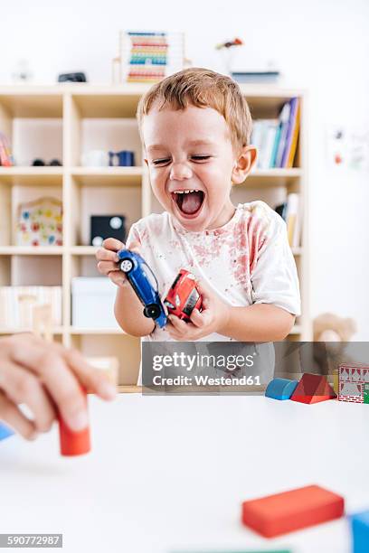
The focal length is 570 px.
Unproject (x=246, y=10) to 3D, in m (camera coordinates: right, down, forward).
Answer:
(0.29, -1.23, 2.64)

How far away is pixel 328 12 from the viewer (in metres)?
2.67

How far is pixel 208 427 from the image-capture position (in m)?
0.49

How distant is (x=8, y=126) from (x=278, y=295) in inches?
84.5

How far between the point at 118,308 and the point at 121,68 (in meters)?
1.82

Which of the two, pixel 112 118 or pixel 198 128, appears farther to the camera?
pixel 112 118

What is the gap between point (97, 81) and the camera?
2605mm

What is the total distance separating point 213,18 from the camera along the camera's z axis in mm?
2629

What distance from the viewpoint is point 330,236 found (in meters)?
2.67

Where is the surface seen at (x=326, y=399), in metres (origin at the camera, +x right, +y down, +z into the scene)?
(0.15, 0.13, 0.60)

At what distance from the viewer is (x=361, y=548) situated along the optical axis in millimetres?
254

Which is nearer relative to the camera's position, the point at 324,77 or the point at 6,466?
the point at 6,466

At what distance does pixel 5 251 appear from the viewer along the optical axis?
2424 millimetres

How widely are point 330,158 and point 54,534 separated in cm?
257

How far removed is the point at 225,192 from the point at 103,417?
416 millimetres

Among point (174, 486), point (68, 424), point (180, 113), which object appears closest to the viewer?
point (68, 424)

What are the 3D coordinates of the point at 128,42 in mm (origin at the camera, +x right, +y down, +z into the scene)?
(-225, -950, 2316)

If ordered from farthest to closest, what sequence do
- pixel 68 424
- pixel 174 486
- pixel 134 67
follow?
pixel 134 67, pixel 174 486, pixel 68 424

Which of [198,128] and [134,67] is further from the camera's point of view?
[134,67]

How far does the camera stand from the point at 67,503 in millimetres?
328

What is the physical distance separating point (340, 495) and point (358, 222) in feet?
8.18

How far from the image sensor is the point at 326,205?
267 cm

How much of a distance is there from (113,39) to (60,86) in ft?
1.42
